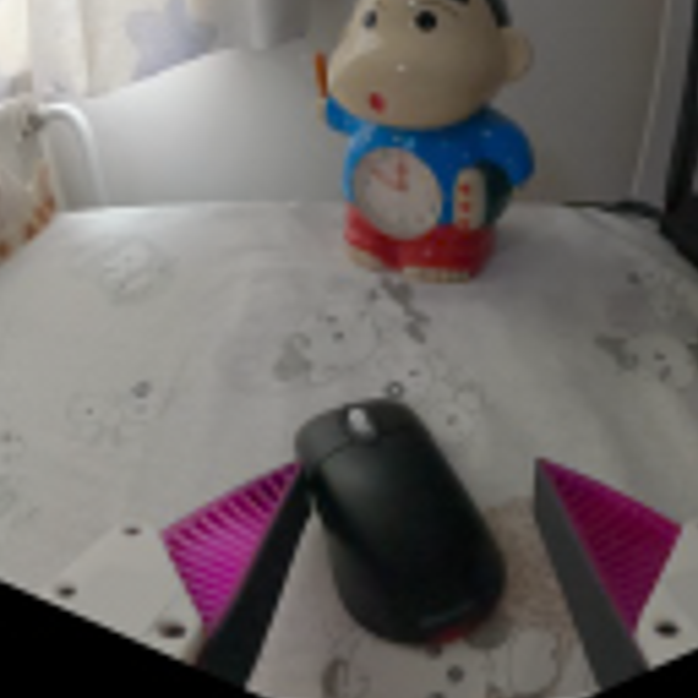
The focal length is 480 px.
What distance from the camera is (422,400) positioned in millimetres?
258

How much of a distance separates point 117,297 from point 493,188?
0.950ft

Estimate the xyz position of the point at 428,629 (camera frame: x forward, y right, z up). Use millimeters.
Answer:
(145, 23, -100)

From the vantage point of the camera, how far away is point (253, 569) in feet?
0.336

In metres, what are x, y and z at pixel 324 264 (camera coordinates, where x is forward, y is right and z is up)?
(0.356, -0.019, 0.063)

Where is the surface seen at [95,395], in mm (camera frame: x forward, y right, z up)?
(270, -162, -34)

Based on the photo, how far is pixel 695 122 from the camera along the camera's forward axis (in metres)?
0.285

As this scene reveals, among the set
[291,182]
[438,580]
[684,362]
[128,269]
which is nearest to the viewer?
[438,580]

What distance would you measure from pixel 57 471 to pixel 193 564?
185 millimetres

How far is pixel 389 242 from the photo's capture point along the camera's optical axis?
0.331m

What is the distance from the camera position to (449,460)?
22.8 centimetres

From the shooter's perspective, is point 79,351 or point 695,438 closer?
point 695,438

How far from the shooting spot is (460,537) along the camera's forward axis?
0.511 feet

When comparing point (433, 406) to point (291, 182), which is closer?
point (433, 406)

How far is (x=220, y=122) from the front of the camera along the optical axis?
62.7 centimetres

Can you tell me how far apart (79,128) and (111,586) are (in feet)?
2.407

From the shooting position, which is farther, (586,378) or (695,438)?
(586,378)

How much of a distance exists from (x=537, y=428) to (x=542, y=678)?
13.4cm

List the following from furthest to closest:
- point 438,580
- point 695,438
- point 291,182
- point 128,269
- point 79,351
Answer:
1. point 291,182
2. point 128,269
3. point 79,351
4. point 695,438
5. point 438,580

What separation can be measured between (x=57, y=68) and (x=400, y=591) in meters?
0.728

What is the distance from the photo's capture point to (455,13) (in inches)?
8.27

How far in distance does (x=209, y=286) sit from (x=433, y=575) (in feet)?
0.871

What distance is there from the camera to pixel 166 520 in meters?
0.210
